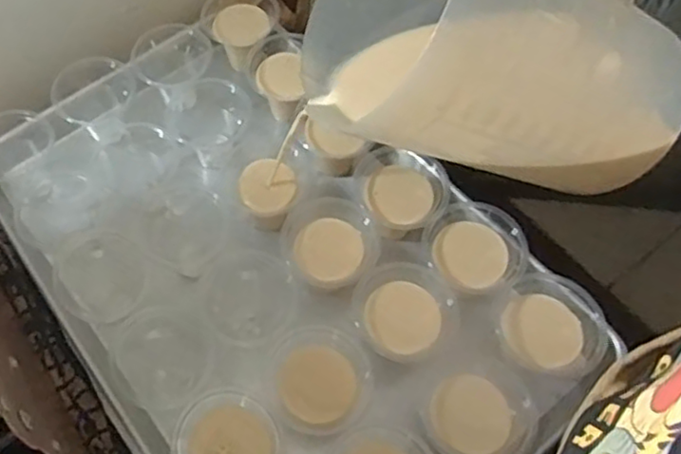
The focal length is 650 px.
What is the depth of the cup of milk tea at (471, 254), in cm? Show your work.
Endpoints: (428, 249), (527, 250)
Actual span ≈ 9.8 cm
Span in pixels = √((527 - 428)² + (250 - 249)²) = 99 px
Depth = focal length · actual span / span in pixels = 650 · 9.8 / 99 = 64.3 cm
